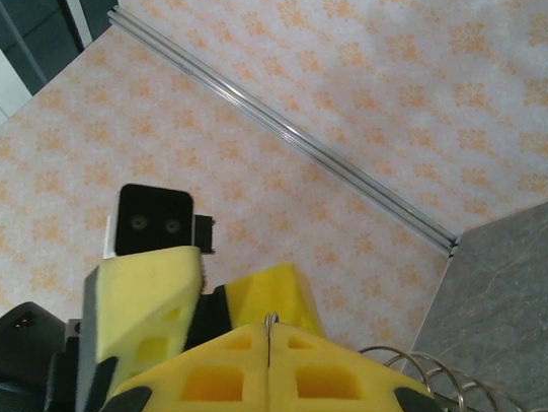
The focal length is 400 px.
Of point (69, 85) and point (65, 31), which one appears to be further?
point (65, 31)

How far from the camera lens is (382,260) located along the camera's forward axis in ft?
2.91

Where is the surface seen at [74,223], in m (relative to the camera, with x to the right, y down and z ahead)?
(-0.394, 0.035, 0.777)

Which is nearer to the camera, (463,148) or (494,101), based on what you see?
(494,101)

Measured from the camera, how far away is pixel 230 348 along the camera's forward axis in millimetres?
78

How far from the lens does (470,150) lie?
67.6 centimetres

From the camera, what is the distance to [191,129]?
0.88 meters

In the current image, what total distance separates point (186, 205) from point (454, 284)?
67.9cm

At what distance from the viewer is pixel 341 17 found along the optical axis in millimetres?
602

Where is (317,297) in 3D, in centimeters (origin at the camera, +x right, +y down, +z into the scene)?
(9.1, 19.1, 83.5)

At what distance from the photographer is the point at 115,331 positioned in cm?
11.6

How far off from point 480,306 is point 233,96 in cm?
65.1

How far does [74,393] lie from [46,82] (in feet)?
9.97

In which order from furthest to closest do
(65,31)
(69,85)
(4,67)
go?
(65,31)
(4,67)
(69,85)

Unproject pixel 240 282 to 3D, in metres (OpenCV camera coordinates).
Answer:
(-0.015, 0.034, 0.176)

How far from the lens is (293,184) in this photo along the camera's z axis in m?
0.90

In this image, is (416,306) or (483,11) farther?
(416,306)

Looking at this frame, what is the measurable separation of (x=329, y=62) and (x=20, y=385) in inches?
25.09

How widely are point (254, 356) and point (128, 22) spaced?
1.00 meters

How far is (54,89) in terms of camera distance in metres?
0.84

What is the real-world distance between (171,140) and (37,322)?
2.196ft

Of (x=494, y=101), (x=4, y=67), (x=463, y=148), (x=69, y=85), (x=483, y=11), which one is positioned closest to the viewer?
(x=483, y=11)

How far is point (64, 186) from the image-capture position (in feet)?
2.60
